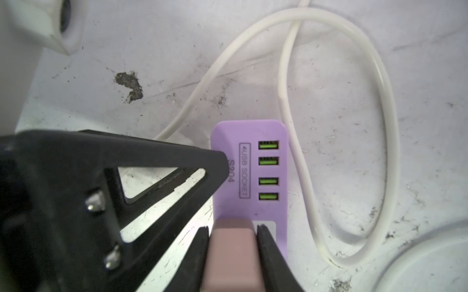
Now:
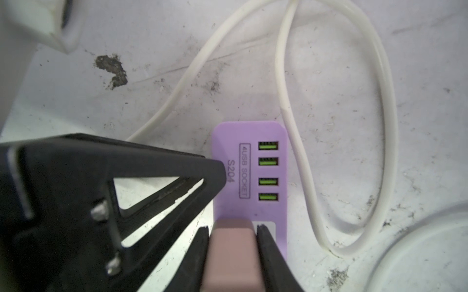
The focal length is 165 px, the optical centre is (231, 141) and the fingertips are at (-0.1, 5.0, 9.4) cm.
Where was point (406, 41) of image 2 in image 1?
[407, 57]
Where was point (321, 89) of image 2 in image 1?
[323, 103]
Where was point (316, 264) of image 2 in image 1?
[319, 273]
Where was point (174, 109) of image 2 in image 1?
[185, 121]
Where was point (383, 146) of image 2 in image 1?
[385, 159]
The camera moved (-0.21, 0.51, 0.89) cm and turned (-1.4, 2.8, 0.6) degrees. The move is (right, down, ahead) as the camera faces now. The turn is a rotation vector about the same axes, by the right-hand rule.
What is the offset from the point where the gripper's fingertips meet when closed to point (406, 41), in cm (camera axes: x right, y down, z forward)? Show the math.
Same point in image 1: (407, 57)
Lens distortion: small
Corrected for the turn = (407, 57) rotated by (1.4, -2.8, -0.6) degrees = (392, 54)
Shift in x = 392 - 406 = -14 px
Pixels from centre = 392 - 231 = 161 px
Depth = (focal length · move right - pixels from centre · move ahead) / shift = (165 · (-0.21) - 161 · 0.89) / (-14) = (-34.65 - 143.29) / (-14) = -177.94 / (-14) = 12.7 cm
Right of the camera ≈ 13.6 cm
Down from the camera ≈ -7.2 cm
From the fingertips = (right, down, depth) - fingertips = (13.6, -7.2, 12.7) - (-0.1, 5.0, 9.4) = (13.7, -12.2, 3.3) cm
Between the fingers? no
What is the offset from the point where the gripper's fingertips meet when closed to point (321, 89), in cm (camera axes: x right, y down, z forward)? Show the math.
Same point in image 1: (323, 103)
Lens distortion: small
Corrected for the turn = (323, 103) rotated by (1.4, -2.8, -0.6) degrees = (313, 99)
Shift in y = 99 - 89 = 10 px
Pixels from centre = 99 - 141 = -42 px
Depth = (focal length · move down - pixels from centre · move ahead) / shift = (165 · 0.51 - (-42) · 0.89) / 10 = (84.15 - (-37.38)) / 10 = 121.53 / 10 = 12.2 cm
Right of the camera ≈ 6.7 cm
Down from the camera ≈ -3.6 cm
From the fingertips = (right, down, depth) - fingertips = (6.7, -3.6, 12.2) - (-0.1, 5.0, 9.4) = (6.8, -8.6, 2.8) cm
Between the fingers? no
